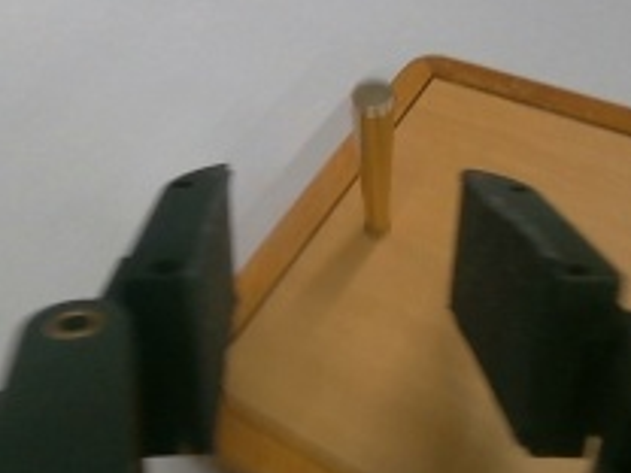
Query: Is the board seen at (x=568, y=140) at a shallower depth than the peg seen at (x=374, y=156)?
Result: No.
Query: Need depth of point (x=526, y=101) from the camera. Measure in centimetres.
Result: 19.3 cm from the camera.
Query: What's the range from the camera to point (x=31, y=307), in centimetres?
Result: It's 14.8 cm away.
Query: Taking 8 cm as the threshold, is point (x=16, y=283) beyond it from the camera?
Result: Yes.
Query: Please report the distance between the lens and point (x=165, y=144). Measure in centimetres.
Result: I'd estimate 17.6 cm.
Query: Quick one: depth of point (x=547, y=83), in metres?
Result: 0.211 m from the camera.
